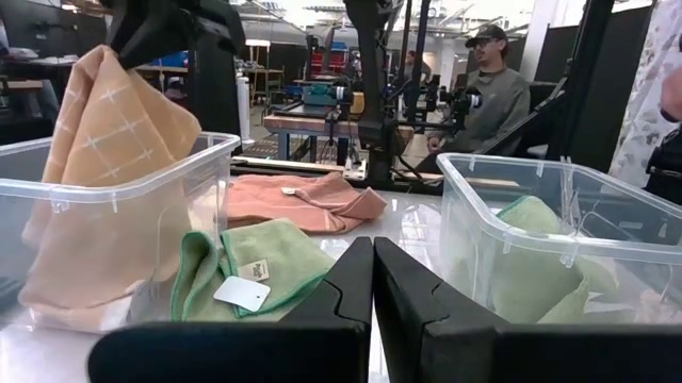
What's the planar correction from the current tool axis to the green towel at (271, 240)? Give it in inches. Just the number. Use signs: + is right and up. -4.0, -5.7
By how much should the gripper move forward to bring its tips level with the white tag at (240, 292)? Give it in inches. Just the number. 8.0
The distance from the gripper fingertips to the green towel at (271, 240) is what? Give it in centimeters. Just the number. 33.8
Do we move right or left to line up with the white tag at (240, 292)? left
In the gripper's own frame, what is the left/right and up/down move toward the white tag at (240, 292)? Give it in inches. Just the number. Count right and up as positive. -4.6, -6.3
